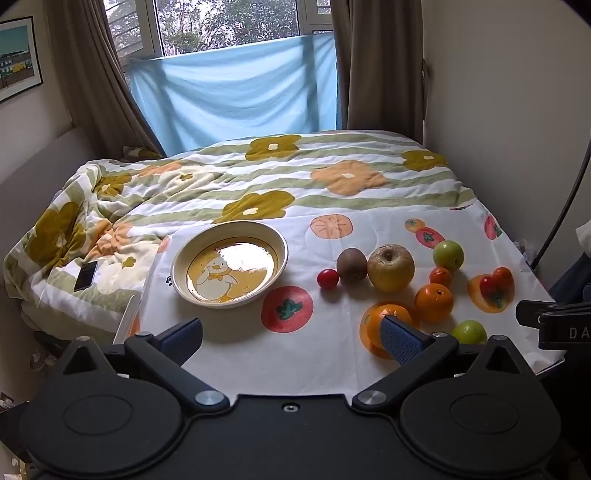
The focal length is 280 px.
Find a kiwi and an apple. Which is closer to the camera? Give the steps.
Kiwi: at (351, 262), depth ~ 41.1 cm
Apple: at (390, 265), depth ~ 36.7 cm
Comparison: 36.7 < 41.1
Closer to the camera: apple
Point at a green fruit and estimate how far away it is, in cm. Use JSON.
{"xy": [448, 254], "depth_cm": 39.1}
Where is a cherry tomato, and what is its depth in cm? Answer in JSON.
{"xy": [327, 279], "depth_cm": 40.9}
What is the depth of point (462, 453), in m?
0.035
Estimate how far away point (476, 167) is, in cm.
101.5
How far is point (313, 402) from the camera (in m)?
0.059
